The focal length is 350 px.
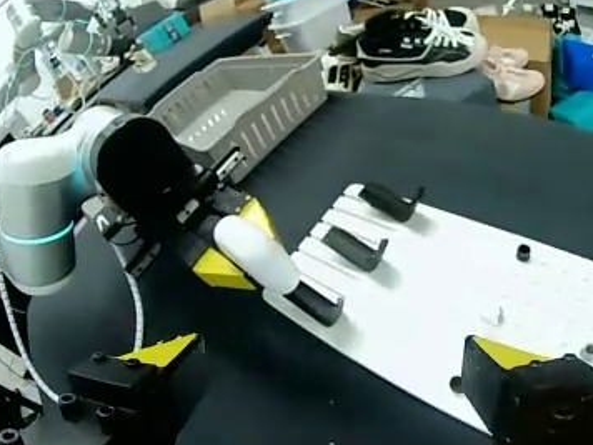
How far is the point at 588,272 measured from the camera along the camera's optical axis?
0.206m

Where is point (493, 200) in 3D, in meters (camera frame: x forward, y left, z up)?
(0.299, -0.189, 0.020)

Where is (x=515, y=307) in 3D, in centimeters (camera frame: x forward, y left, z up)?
(22.3, -16.4, -6.7)

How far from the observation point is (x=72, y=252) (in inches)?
14.17

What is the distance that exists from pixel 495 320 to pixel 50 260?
435 mm

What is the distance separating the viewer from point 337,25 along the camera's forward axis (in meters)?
1.682

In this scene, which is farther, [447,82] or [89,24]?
[89,24]

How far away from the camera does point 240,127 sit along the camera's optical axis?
0.461 metres

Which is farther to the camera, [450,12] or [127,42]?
[127,42]

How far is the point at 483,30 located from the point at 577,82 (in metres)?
0.391

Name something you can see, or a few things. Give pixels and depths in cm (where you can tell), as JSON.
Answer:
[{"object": "case", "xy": [255, 254], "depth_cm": 18.7}, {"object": "basket", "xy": [237, 107]}]

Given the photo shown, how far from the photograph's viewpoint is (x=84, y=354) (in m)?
0.408

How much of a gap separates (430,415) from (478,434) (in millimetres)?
39

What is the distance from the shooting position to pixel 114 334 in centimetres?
40.7

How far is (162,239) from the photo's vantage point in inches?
10.03

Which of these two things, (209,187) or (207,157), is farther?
(207,157)

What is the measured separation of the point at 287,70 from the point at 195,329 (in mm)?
456

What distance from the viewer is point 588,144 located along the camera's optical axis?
283 mm
